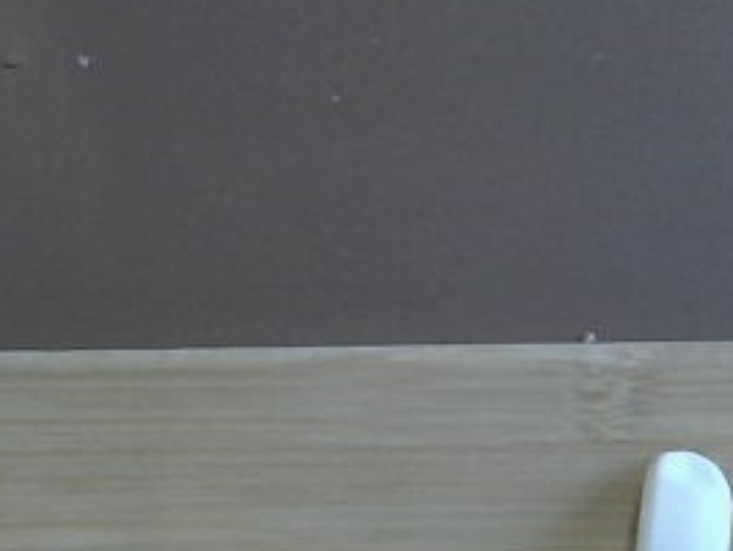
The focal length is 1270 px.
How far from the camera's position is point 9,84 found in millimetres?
279

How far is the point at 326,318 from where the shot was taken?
0.272m

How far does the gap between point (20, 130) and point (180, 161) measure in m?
0.036

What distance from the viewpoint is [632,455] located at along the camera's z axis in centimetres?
25.1

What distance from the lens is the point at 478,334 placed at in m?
0.270

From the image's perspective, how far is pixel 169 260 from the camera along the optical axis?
0.275m

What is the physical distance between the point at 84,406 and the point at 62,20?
0.278ft

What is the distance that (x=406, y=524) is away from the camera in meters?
0.252

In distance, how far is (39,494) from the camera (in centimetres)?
25.7

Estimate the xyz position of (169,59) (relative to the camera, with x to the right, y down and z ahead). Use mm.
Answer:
(-42, -46, 277)

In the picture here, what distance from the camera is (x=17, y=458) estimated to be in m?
0.258

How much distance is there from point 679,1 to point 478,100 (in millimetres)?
47

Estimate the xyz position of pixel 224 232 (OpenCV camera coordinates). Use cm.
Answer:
(-3.0, -0.9, 27.4)

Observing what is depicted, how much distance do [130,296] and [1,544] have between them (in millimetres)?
58

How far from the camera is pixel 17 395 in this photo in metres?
0.259

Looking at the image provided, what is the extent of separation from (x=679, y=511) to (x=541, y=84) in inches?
3.69

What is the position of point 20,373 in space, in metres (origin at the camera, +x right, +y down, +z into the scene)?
(-0.071, 0.020, 0.260)

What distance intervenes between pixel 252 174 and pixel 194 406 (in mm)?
52
